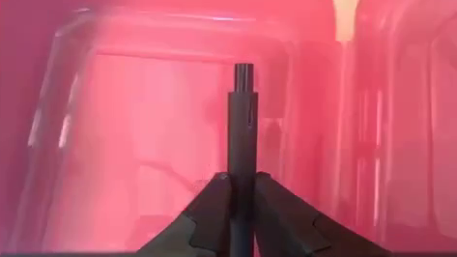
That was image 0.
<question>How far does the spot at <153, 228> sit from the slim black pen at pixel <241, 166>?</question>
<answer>Just about 66 mm.</answer>
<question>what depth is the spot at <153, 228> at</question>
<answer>Estimated at 141 mm.</answer>
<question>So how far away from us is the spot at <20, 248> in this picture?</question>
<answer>Looks like 140 mm.</answer>
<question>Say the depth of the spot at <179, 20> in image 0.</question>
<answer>Depth: 148 mm.</answer>
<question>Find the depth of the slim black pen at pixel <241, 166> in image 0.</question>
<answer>99 mm.</answer>
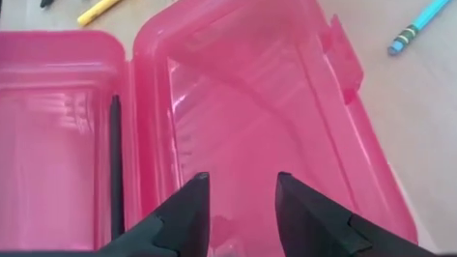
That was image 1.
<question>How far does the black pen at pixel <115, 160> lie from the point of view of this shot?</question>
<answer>It's roughly 228 mm from the lens.</answer>
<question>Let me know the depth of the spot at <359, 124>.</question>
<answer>It's roughly 192 mm from the lens.</answer>
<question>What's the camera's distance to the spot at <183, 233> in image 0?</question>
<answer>I'd say 63 mm.</answer>
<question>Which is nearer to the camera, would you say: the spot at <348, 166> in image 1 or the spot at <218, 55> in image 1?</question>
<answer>The spot at <348, 166> in image 1, by the look of it.</answer>
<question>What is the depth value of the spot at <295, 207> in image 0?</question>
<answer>The spot at <295, 207> in image 0 sits about 79 mm away.</answer>
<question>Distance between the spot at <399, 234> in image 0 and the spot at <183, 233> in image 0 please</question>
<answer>They're about 82 mm apart.</answer>
